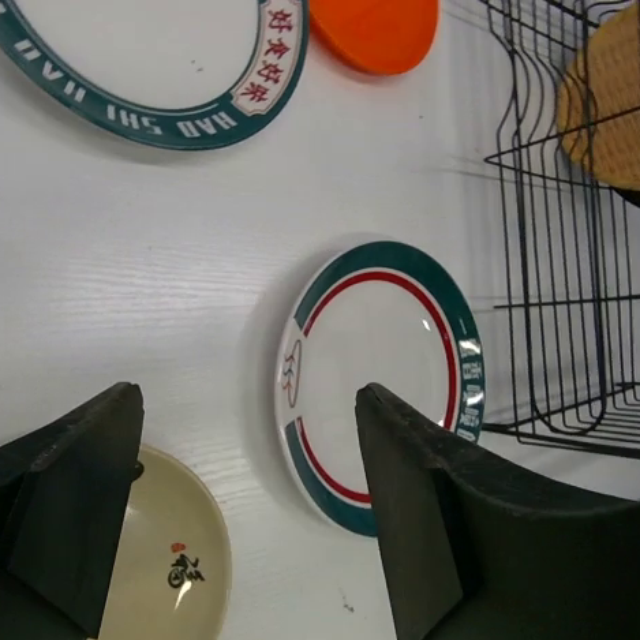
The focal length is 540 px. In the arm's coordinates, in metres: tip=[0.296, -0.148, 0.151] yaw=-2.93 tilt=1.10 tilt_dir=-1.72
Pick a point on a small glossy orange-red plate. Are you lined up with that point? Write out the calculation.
Small glossy orange-red plate: at (382, 37)
Spot straight below the gripper: (98, 391)
Error right in the image ≈ 0.190 m
Error up in the image ≈ 0.252 m
Image right, in the arm's axes = (cos(yaw), sin(yaw)) = (cos(-2.93), sin(-2.93)) = (-0.978, -0.210)
Image up, in the arm's axes = (-sin(yaw), cos(yaw)) = (0.210, -0.978)
Move = error right × image right + error up × image up = 0.190 × (-0.978, -0.210) + 0.252 × (0.210, -0.978) = (-0.133, -0.286) m
New position = tip + move = (0.296, -0.148) + (-0.133, -0.286) = (0.163, -0.434) m
Length of the move = √((-0.133)² + (-0.286)²) = 0.315 m
Lined up (within 0.02 m)? 0.315 ≥ 0.02, so no
